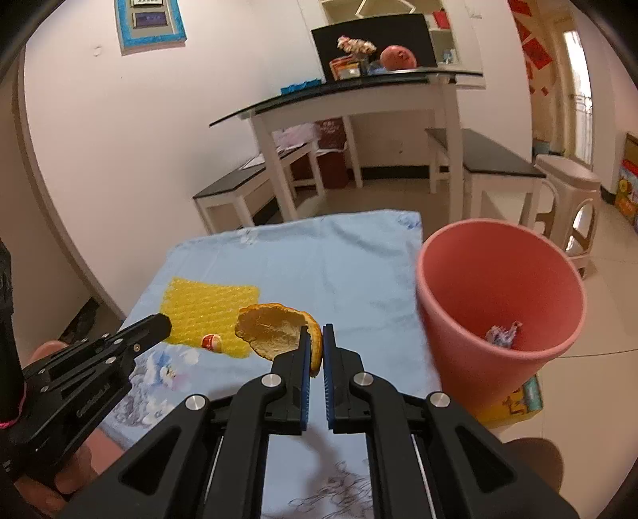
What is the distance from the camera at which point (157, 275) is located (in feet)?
1.49

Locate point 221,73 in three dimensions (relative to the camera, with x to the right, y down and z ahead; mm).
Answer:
(-598, -1236, 1077)

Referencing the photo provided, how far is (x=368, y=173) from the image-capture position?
72.10 inches

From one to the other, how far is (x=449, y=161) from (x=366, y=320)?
579mm

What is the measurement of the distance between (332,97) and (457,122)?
355mm

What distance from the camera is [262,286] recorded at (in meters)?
0.36

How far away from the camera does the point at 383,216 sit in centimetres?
38.7

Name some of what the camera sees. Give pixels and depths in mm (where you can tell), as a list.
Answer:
- wrapper (211,342): 161 mm
- peel (275,327): 147 mm
- bin (499,288): 302 mm
- crumpled scrap (503,334): 293 mm
- net (207,304)

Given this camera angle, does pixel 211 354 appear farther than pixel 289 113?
No

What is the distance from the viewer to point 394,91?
0.50 metres

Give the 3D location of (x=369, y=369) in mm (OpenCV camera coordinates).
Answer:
(49, 92, 212)

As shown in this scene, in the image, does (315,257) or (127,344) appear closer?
(127,344)

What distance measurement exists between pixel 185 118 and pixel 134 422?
1.32 metres

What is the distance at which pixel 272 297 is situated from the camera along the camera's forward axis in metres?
0.33

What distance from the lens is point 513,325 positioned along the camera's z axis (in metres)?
0.29

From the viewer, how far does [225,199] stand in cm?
104.1

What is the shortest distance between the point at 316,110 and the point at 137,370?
2.479 feet

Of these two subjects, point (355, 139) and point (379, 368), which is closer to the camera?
point (379, 368)
